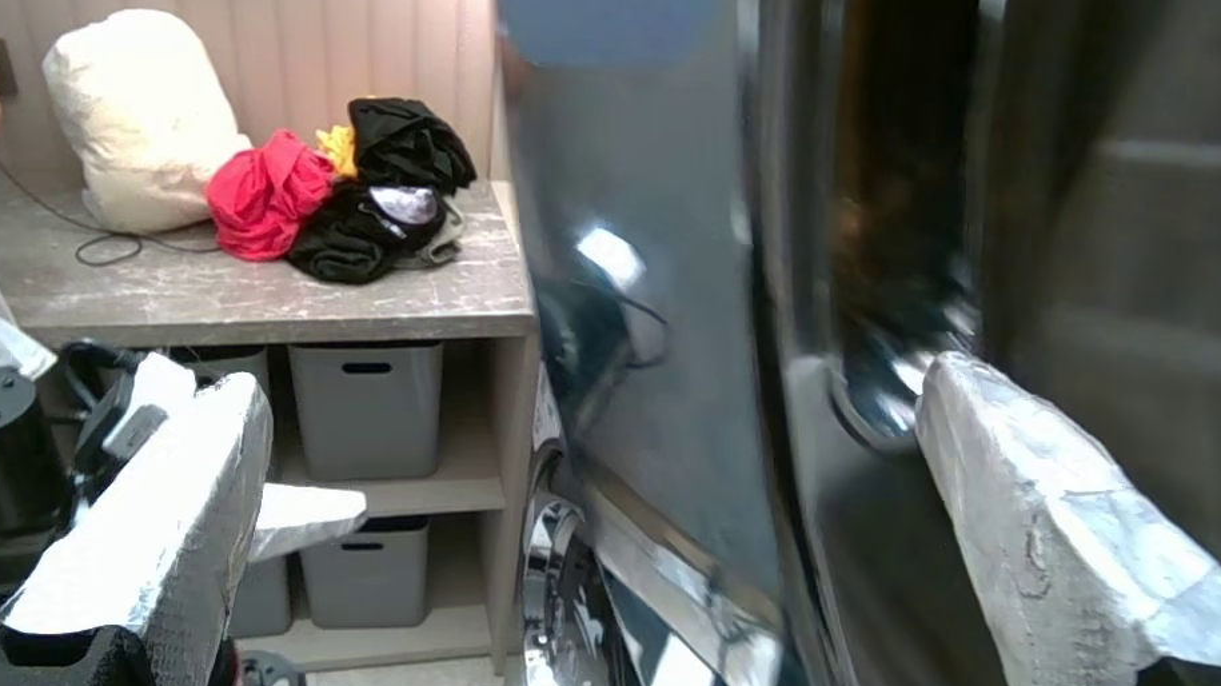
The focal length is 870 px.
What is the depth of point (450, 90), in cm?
164.1
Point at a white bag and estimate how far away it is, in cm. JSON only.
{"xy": [130, 74], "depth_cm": 131.6}
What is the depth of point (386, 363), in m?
1.435
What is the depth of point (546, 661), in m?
1.289
